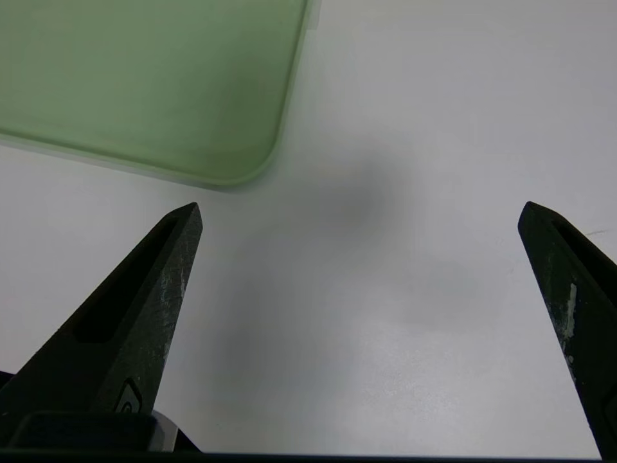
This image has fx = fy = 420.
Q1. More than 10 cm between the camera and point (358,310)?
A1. yes

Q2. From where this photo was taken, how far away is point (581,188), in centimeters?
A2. 24.6 cm

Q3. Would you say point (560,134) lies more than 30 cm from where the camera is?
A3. no

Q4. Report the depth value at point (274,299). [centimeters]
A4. 25.5 cm

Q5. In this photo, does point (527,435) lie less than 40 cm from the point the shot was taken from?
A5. yes

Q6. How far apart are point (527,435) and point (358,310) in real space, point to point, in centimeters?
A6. 12.5 cm

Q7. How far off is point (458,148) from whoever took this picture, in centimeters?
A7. 25.2 cm

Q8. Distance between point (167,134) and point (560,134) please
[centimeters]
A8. 24.2 cm

